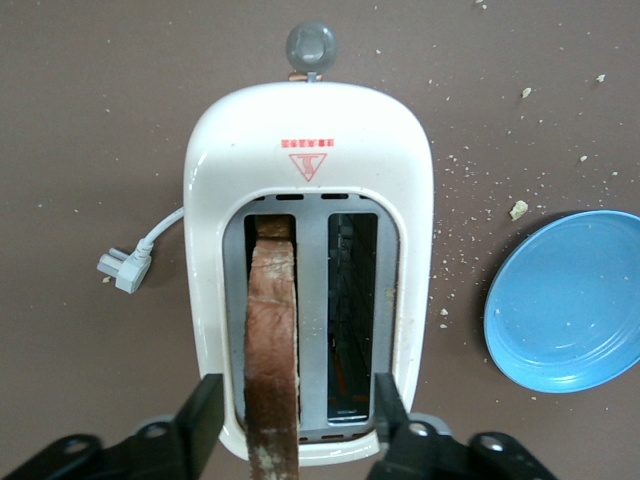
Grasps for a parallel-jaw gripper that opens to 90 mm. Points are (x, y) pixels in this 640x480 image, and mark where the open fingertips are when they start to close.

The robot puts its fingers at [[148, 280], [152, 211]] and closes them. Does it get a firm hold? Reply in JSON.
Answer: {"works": false, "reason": "finger_hits_object"}

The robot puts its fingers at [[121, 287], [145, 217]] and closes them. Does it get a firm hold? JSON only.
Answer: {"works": false, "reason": "slips"}

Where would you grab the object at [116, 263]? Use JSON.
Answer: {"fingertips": [[130, 234], [167, 256]]}

